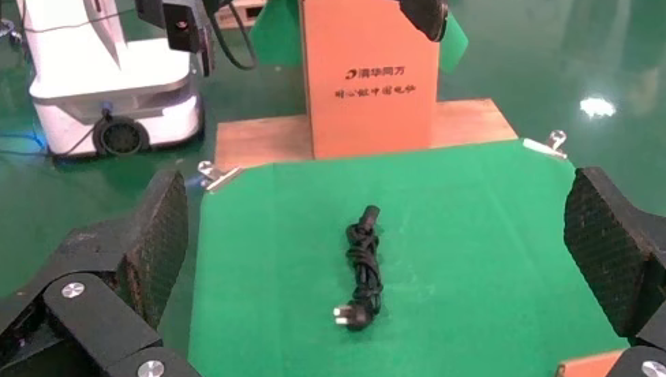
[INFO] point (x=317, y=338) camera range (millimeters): 718
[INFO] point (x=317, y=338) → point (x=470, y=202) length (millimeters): 339
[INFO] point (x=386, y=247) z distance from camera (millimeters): 840
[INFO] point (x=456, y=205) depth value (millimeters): 911
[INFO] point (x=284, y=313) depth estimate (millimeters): 752
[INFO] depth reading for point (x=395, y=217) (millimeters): 892
